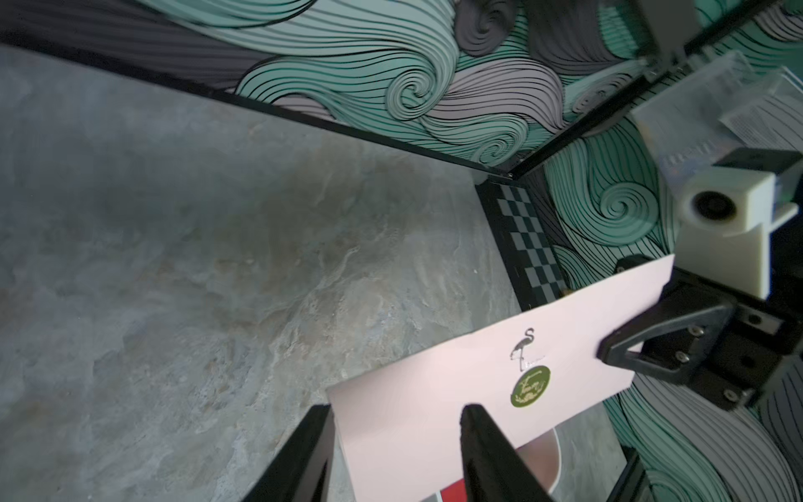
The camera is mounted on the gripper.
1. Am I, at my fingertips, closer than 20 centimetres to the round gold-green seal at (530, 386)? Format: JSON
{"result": true}
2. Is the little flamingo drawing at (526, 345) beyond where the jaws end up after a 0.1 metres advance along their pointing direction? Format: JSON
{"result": false}
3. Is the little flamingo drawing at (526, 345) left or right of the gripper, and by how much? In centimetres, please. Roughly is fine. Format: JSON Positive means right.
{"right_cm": 7}
